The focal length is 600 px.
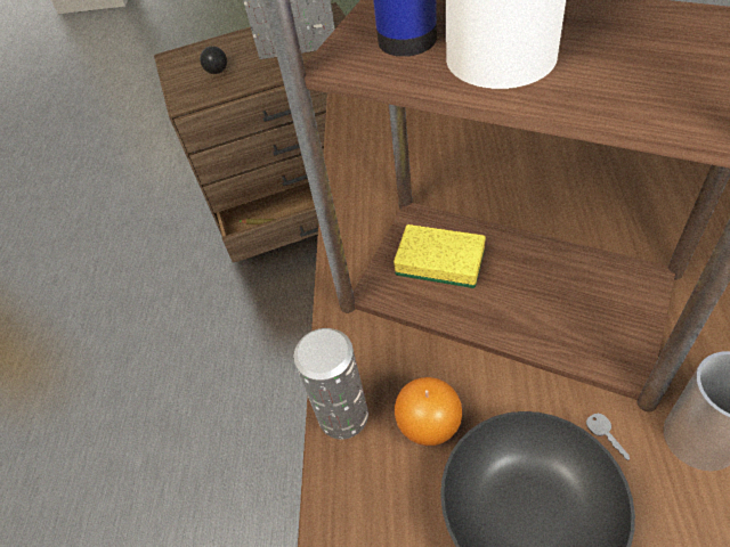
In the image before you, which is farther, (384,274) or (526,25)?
(384,274)

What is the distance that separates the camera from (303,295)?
1739 mm

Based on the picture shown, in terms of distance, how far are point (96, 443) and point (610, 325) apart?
133.1cm

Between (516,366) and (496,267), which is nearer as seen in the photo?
(516,366)

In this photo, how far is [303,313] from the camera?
5.573ft

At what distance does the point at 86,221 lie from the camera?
2.046m

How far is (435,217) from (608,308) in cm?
24.2

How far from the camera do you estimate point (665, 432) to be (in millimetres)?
582

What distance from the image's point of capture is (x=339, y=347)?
1.749ft

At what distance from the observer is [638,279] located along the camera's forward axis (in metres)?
0.691

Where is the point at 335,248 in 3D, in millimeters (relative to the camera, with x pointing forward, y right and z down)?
(630, -30, -26)

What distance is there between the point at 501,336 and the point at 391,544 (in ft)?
0.804

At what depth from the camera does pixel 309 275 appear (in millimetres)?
1785

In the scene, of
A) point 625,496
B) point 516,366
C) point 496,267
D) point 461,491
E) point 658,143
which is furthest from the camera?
point 496,267

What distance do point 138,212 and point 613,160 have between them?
5.395ft

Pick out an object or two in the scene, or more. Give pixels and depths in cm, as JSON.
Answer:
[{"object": "key", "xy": [603, 430], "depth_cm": 59.3}, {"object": "can", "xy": [332, 382], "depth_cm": 52.6}, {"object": "sponge", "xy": [439, 255], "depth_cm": 71.2}, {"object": "bowl", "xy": [535, 487], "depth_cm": 56.5}]

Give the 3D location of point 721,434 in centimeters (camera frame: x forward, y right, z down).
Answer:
(50.7, 29.9, 13.5)

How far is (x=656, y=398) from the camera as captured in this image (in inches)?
22.81
